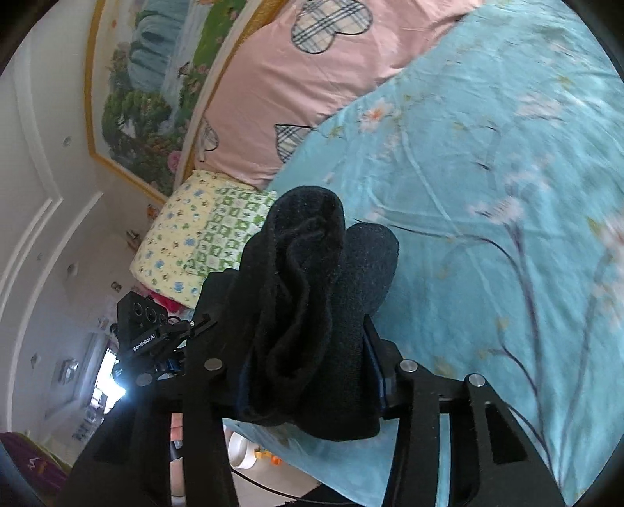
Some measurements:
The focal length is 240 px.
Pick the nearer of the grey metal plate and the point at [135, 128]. not in frame
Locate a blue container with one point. blue container not visible
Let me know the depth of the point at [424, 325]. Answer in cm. 13.0
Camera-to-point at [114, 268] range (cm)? 237.7
